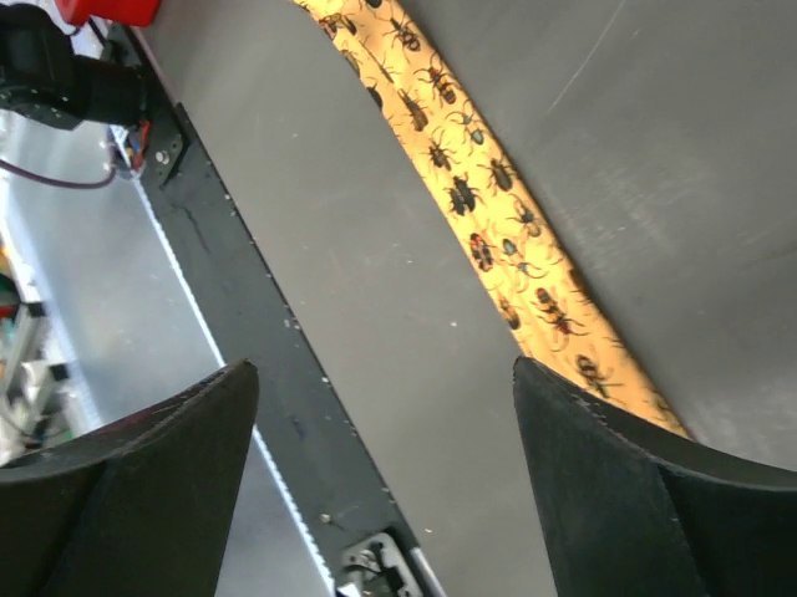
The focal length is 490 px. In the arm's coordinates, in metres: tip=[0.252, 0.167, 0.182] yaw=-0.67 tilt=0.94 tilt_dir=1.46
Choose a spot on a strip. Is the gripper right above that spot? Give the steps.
Strip: at (529, 279)
Where the gripper would land: (555, 310)
Gap right in the picture ≈ -0.015 m
Gap up in the picture ≈ 0.017 m
Picture right, in the arm's axes = (cos(yaw), sin(yaw)) = (cos(-0.67), sin(-0.67)) = (0.784, -0.621)
Picture up, in the arm's axes = (-sin(yaw), cos(yaw)) = (0.621, 0.784)
Move = gap right × picture right + gap up × picture up = -0.015 × (0.784, -0.621) + 0.017 × (0.621, 0.784) = (-0.001, 0.023) m
Goal = tip + move = (0.252, 0.167) + (-0.001, 0.023) = (0.251, 0.190) m
Distance to move = √((-0.001)² + 0.023²) = 0.023 m
Lined up (within 0.02 m)? 0.023 ≥ 0.02, so no
